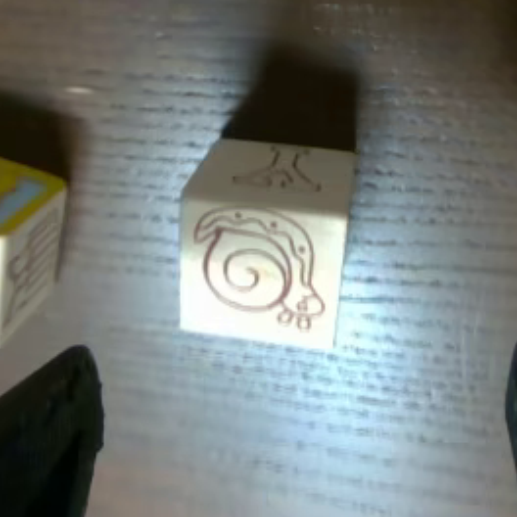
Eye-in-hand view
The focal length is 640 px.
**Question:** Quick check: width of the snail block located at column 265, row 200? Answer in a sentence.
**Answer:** The real width of the snail block located at column 265, row 200 is roughly 2.9 cm.

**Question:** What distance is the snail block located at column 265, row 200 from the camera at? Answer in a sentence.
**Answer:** The camera is separated from the snail block located at column 265, row 200 by 11.3 cm.

